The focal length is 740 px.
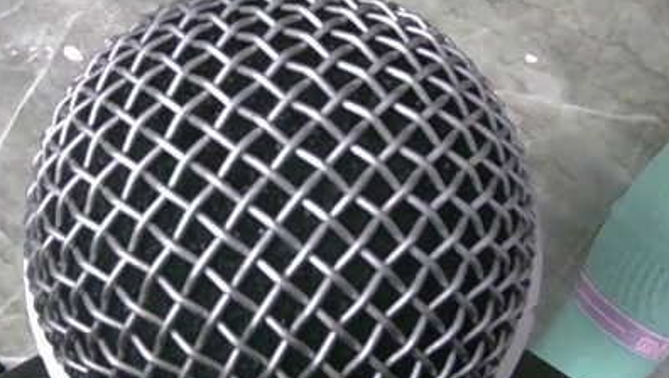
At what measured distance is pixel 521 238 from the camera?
7.9 centimetres

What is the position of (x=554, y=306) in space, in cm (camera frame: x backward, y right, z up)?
(-26.8, 8.0, -4.3)

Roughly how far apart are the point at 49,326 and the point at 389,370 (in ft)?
0.118

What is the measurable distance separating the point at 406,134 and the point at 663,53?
0.658ft

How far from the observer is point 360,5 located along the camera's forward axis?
0.258 ft

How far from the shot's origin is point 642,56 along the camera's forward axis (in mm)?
241

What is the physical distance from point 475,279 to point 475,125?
0.016 metres

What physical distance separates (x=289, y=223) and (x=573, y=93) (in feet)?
0.666

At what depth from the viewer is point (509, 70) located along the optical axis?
25.1 cm

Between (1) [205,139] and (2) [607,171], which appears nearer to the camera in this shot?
(1) [205,139]

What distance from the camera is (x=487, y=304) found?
74mm

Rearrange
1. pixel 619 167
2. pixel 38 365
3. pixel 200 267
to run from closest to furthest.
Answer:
pixel 200 267, pixel 38 365, pixel 619 167

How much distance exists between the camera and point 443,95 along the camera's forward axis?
0.074 metres

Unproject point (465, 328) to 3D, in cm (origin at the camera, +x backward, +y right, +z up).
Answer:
(-7.2, 1.3, -1.4)

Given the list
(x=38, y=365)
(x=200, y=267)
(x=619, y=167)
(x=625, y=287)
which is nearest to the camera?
(x=200, y=267)

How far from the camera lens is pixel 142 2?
0.273 metres

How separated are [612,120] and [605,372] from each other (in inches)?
3.28

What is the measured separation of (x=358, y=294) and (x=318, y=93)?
0.020 metres

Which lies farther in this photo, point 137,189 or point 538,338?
point 538,338

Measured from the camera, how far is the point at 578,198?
256mm

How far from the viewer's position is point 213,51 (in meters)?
0.074

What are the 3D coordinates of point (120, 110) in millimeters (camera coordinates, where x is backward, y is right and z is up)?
(-74, -22, 8)
